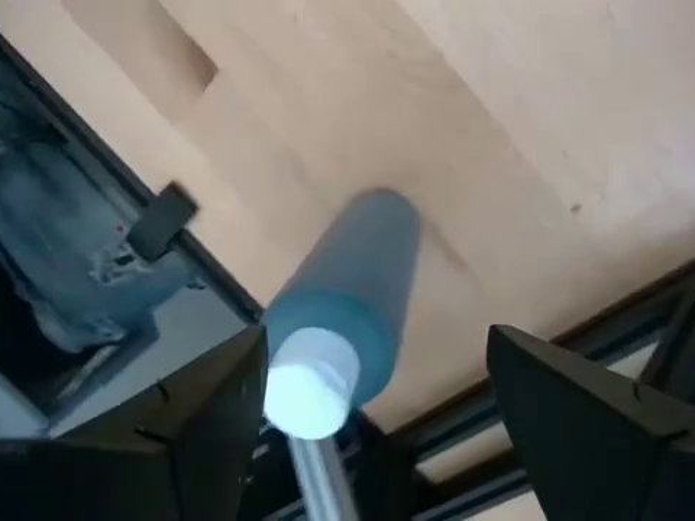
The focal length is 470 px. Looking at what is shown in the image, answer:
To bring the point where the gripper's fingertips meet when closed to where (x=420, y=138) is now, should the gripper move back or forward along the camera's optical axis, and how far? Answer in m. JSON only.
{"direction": "forward", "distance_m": 0.144}

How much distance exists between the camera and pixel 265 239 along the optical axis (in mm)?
296

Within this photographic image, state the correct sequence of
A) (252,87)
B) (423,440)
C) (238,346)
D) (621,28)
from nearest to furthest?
(238,346) → (621,28) → (252,87) → (423,440)

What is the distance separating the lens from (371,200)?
0.840 ft

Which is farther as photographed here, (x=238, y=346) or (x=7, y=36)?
(x=7, y=36)

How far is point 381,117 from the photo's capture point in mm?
252

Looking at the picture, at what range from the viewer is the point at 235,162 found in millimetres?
279

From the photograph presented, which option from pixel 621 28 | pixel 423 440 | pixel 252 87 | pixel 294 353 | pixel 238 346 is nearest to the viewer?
pixel 238 346

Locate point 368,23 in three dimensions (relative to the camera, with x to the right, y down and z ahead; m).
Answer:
(0.010, -0.118, 0.235)

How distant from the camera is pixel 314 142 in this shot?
26.5 cm

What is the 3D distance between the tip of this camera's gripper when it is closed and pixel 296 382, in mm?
28

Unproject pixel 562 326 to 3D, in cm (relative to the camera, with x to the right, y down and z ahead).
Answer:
(12.6, 3.9, 28.0)

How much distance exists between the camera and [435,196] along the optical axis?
26.4cm

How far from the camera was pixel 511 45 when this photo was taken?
227 mm

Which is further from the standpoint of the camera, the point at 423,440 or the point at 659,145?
the point at 423,440

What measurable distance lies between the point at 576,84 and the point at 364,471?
9.91 inches

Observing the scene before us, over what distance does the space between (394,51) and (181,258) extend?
187 mm

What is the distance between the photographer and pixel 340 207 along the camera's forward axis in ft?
0.909

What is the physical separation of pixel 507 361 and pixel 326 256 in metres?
0.095

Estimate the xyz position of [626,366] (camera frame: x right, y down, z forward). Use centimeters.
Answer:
(15.4, 5.9, 26.5)

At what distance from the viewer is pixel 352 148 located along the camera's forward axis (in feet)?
0.860

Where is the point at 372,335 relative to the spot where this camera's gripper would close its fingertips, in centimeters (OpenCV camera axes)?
(0.1, 0.4, 3.7)

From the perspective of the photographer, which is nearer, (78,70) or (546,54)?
(546,54)

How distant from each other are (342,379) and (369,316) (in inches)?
1.09

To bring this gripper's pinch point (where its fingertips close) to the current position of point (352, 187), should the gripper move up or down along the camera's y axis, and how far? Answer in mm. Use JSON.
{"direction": "up", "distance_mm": 61}

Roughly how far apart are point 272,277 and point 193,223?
62mm

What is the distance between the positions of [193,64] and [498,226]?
0.633 feet
